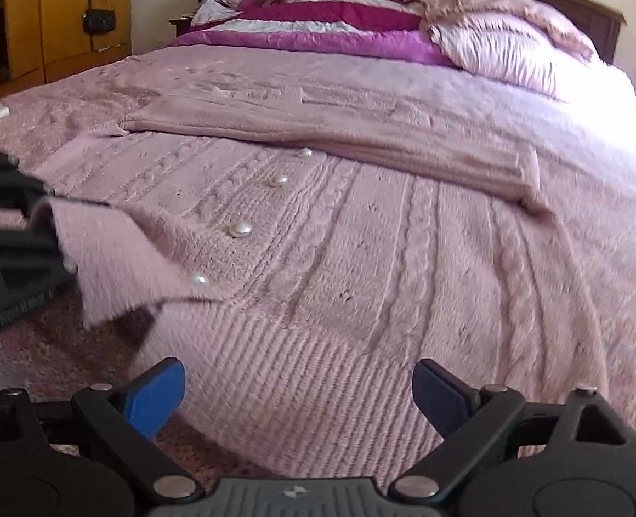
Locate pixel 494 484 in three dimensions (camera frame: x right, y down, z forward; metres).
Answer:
(0.029, 0.036, 0.054)

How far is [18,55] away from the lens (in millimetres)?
1580

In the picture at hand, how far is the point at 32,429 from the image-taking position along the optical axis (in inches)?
2.41

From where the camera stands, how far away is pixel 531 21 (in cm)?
115.4

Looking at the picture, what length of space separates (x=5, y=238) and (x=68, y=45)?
8.564ft

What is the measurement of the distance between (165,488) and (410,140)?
378mm

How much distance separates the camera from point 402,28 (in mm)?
1492

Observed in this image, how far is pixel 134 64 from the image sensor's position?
0.96m

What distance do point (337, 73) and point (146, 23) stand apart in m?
2.31

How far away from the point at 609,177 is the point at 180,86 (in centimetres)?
70.4

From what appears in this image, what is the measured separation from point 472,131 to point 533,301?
0.32 metres

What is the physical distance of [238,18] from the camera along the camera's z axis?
172.1cm

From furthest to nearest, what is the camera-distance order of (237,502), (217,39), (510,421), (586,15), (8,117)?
(586,15), (217,39), (8,117), (510,421), (237,502)

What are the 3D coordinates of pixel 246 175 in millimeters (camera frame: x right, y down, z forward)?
(-55, -66, 316)

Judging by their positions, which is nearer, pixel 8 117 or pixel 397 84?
pixel 8 117

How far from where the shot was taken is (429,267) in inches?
9.49

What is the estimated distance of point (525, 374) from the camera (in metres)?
0.18

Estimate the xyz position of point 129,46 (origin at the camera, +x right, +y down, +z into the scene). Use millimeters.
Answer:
(-1328, -1536, 2439)

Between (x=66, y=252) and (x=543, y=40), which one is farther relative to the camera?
(x=543, y=40)

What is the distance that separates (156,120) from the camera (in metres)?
0.39

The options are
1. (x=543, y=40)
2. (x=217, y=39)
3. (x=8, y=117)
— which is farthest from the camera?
(x=217, y=39)

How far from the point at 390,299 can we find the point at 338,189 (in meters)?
0.12

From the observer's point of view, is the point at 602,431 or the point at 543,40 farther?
the point at 543,40
